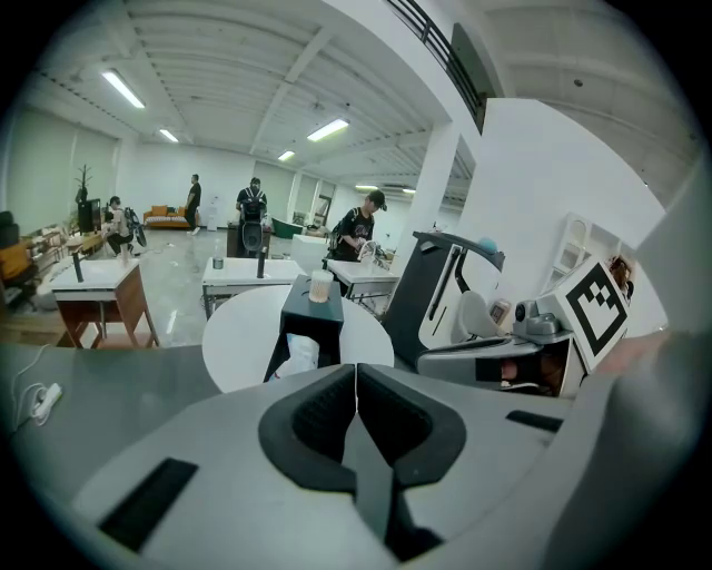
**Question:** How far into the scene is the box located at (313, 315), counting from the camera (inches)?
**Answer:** About 15.7in.

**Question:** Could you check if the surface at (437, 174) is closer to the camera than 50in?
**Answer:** No.

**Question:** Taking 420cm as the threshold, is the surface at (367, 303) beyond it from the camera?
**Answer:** No.

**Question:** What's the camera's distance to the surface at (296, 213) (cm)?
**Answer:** Maybe 559.9cm.

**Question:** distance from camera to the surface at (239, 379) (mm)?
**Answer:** 259mm, roughly.

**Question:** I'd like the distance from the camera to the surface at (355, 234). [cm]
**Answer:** 187.9cm, roughly.

